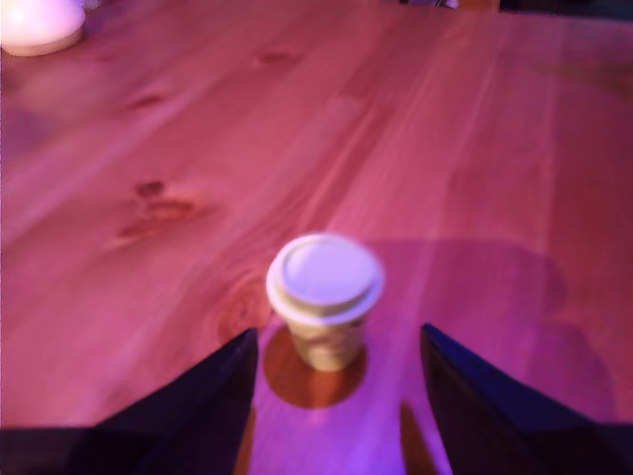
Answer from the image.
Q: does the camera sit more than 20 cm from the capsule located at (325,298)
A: Nope
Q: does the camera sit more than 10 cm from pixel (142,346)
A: Yep
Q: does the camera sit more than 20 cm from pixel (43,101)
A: Yep
